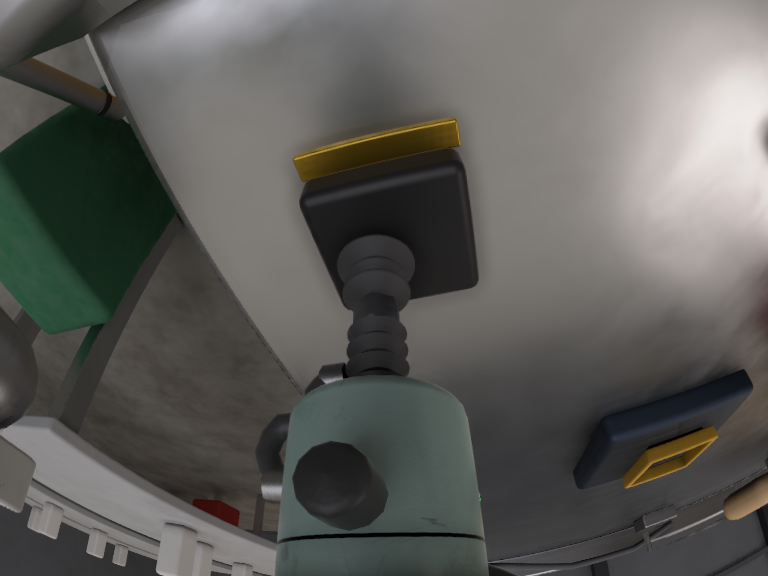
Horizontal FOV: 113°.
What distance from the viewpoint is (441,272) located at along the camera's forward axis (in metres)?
0.133

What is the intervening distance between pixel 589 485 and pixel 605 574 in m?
4.415

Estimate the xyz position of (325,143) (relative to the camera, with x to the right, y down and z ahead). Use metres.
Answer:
(-0.020, -0.049, 0.124)

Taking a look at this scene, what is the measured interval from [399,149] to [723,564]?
562.3cm

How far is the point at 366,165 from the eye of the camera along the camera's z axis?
0.118 m

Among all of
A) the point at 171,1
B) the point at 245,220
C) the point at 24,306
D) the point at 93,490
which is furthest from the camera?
the point at 93,490

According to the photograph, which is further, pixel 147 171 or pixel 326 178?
pixel 147 171

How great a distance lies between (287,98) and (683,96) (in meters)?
0.146

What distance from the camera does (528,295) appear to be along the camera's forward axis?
6.90 inches

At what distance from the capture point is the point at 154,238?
2.983ft

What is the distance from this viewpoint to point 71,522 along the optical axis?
5.741 feet

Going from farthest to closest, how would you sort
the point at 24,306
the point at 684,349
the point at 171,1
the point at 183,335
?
the point at 183,335
the point at 24,306
the point at 684,349
the point at 171,1

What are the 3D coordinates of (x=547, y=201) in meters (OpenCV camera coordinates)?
(0.064, -0.034, 0.140)

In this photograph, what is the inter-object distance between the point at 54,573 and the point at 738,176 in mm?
5444

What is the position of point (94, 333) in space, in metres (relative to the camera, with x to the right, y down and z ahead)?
(-0.670, 0.105, 0.725)

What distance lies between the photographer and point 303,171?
12.7 cm

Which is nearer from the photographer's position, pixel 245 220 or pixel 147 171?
pixel 245 220

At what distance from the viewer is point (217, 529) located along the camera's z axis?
36.09 inches

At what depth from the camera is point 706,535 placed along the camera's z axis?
2802 mm

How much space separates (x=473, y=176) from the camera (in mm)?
133

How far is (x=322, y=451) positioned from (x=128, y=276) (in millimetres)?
953

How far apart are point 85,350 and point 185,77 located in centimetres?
86.7
